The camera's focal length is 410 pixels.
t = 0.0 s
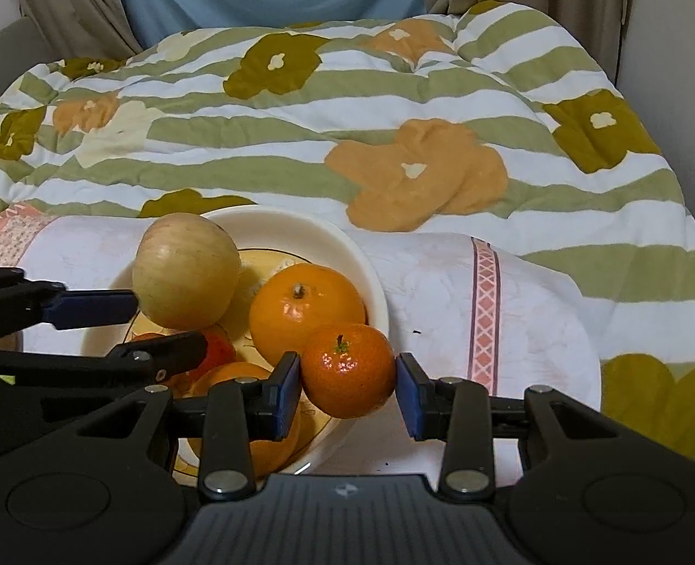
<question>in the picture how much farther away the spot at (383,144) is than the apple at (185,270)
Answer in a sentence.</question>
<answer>I'd say 0.441 m.</answer>
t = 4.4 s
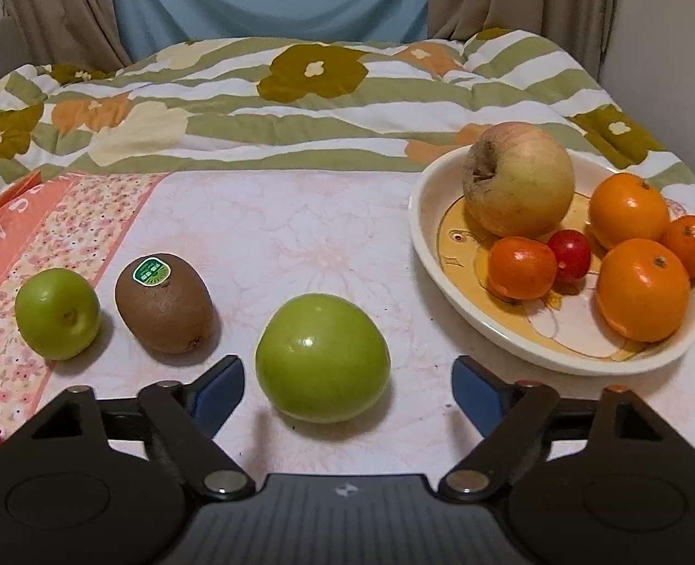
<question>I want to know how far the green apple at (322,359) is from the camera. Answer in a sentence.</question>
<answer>It's about 0.155 m away.</answer>
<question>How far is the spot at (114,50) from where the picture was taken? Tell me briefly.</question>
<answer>Roughly 1.160 m.</answer>
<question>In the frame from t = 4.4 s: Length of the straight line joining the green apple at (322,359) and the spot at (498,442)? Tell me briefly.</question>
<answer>Best guess: 0.093 m.</answer>
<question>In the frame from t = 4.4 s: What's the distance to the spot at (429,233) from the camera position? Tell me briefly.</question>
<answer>Estimated at 0.240 m.</answer>
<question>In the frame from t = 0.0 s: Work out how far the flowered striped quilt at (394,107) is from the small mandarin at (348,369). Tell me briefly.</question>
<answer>0.643 m</answer>
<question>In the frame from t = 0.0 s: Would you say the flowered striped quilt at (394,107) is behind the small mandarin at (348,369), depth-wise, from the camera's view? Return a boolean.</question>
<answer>true</answer>
